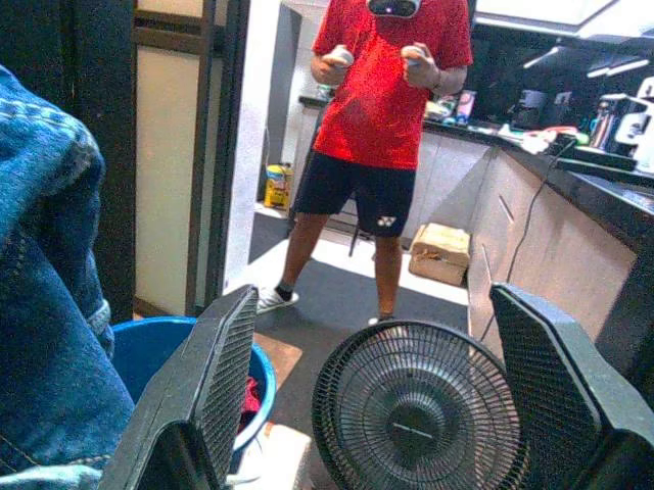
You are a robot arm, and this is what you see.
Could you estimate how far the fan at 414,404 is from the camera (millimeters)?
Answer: about 589 millimeters
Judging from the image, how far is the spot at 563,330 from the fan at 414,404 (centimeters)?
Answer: about 55.5 centimeters
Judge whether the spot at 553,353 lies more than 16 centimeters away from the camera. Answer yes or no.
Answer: no
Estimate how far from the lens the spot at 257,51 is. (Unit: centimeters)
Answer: about 133.4 centimeters
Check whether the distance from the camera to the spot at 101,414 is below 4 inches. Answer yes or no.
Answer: no
